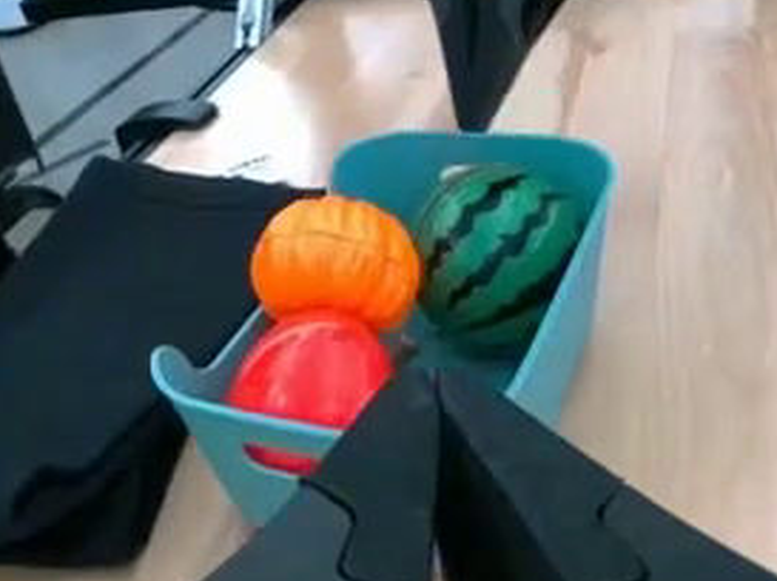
Tell me the distance from the viewpoint to the green striped melon. No need to be exact.
Answer: Around 0.29 m.
Width of the orange ball at pixel (337,260) please. No need to be exact.
Answer: Around 0.05 m.
How far apart, point to point, are the teal container at pixel (394,166) and the green striped melon at pixel (499,223)? No need to be exact.
Answer: Around 0.06 m.
Can you tell me whether the orange ball at pixel (337,260) or the teal container is closer to the camera?
Answer: The orange ball.
What's the z-distance of the red round fruit from the camera? No need to be exact.
Answer: Around 0.24 m.
